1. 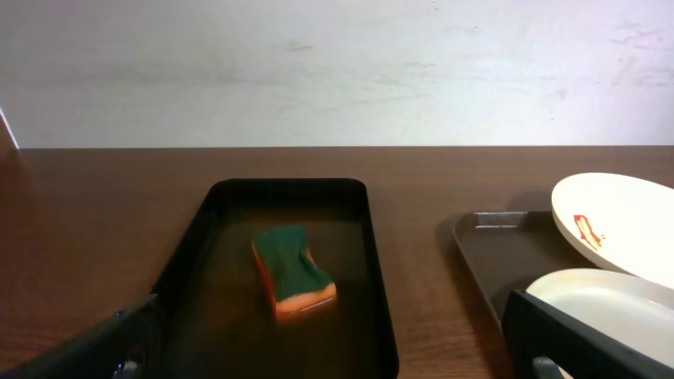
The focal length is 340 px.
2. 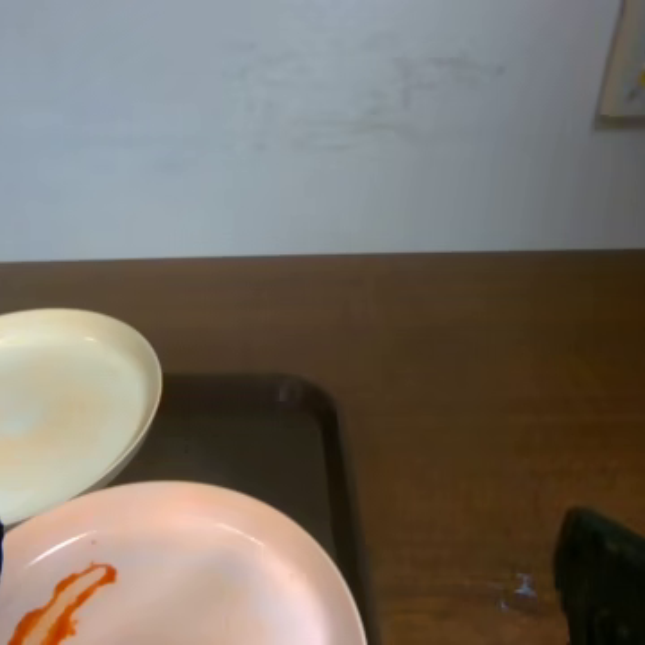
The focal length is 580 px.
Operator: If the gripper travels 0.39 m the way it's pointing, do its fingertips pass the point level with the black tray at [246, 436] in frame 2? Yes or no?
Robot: yes
